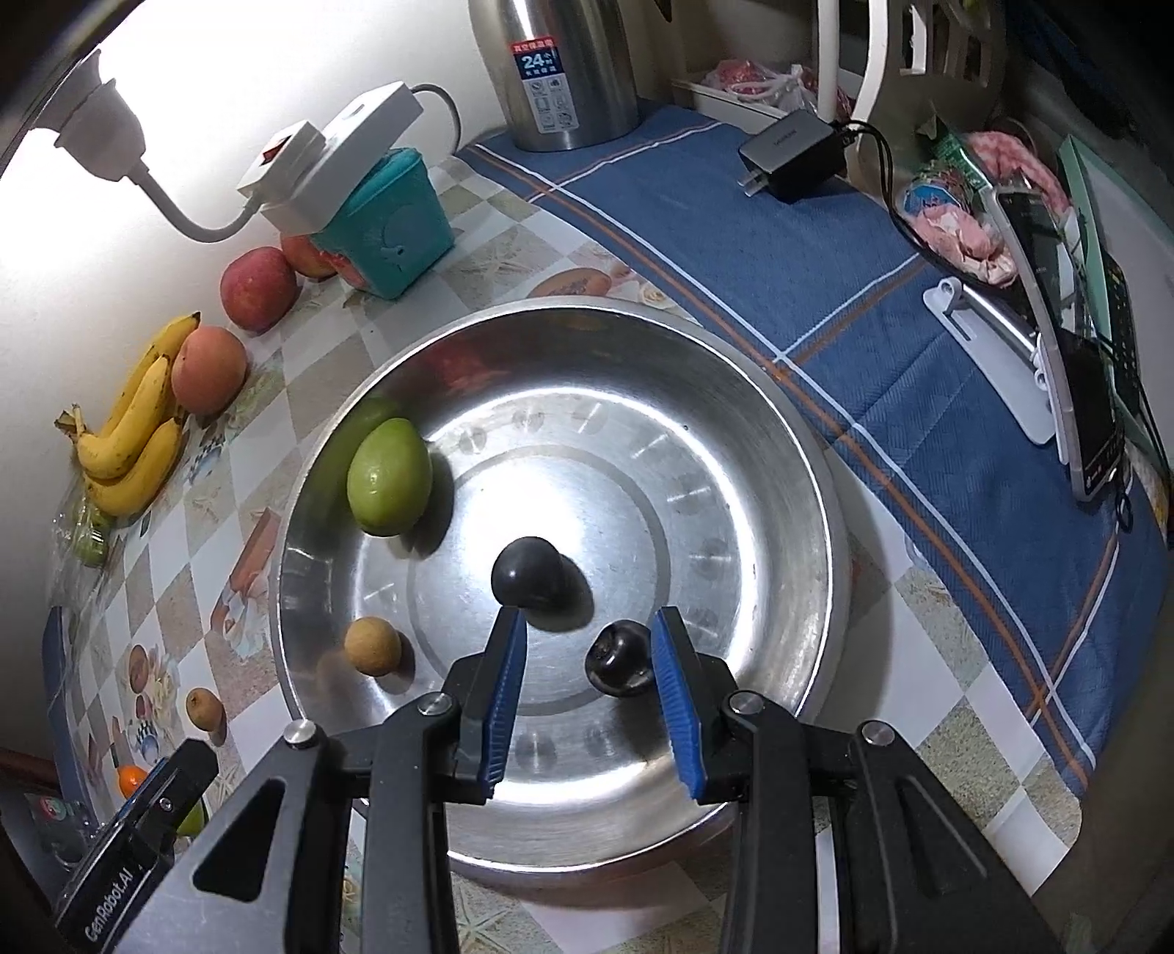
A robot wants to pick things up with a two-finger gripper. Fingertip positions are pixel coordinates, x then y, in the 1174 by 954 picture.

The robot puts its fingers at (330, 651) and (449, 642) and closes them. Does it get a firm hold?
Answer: No

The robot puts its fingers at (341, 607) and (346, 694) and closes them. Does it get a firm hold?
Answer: No

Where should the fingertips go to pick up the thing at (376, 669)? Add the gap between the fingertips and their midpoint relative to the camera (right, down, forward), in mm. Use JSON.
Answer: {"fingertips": [[382, 701], [388, 596]], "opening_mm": 47, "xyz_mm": [-86, 62, 173]}

